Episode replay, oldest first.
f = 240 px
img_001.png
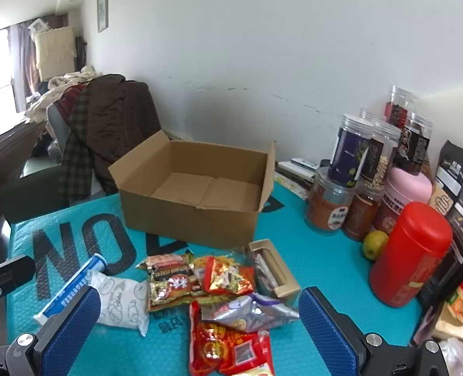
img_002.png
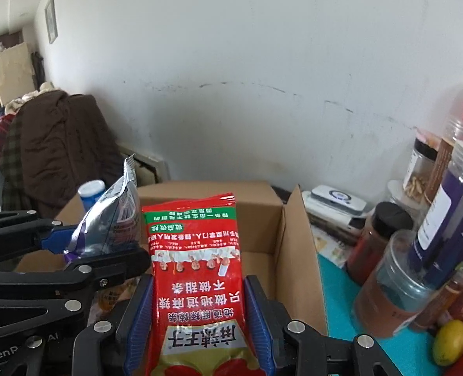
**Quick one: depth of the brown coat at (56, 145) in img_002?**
That's 0.567 m.

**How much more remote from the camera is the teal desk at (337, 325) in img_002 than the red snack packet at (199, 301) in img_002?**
Roughly 0.129 m farther from the camera.

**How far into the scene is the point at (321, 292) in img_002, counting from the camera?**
Looks like 0.143 m.

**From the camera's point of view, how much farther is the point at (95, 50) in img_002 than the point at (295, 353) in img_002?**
It's 0.772 m farther away.

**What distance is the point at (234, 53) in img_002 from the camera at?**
Close to 0.444 m.

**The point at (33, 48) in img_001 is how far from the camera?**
Around 1.874 m.

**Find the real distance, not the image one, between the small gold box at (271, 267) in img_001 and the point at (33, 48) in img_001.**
Approximately 3.538 m.

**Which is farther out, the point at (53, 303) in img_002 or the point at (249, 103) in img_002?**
My answer is the point at (249, 103) in img_002.

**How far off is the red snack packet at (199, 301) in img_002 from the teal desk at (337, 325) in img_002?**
roughly 0.222 m

